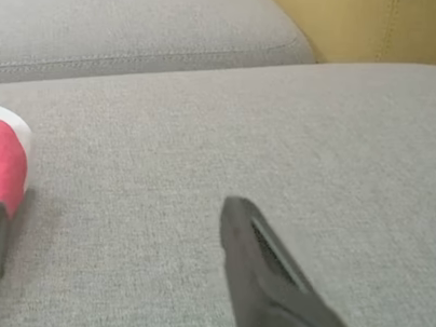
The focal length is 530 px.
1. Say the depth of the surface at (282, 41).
65.4 cm
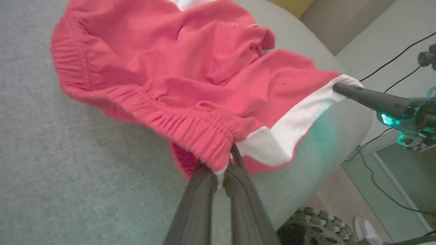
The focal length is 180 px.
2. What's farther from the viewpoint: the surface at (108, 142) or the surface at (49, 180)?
The surface at (108, 142)
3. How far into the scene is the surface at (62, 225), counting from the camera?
9.8 cm
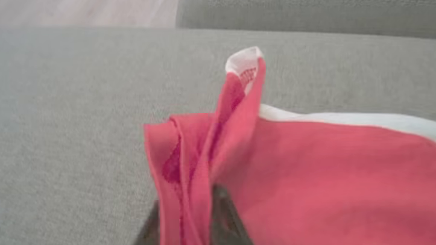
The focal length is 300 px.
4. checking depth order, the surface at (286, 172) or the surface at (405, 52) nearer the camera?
The surface at (286, 172)
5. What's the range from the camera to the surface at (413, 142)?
14.4 cm
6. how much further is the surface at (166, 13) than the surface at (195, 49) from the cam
76.1 cm
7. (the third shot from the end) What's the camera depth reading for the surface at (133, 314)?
21.0 cm
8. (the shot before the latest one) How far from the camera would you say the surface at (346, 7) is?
75.2 cm
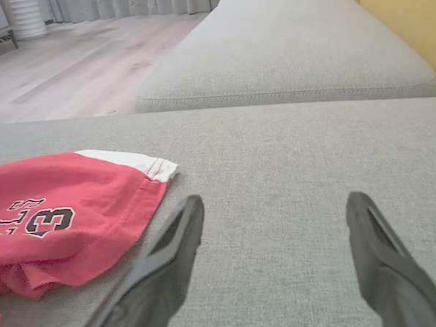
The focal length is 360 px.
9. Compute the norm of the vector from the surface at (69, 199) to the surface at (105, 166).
3.5 cm
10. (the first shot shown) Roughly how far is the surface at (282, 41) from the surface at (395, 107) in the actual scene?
27.7 cm
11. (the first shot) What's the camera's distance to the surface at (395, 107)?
40.2 cm
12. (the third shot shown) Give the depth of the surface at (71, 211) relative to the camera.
17.3 cm
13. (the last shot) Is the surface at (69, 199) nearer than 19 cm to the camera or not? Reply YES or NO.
NO
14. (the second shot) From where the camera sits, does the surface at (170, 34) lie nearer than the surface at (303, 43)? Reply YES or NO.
YES
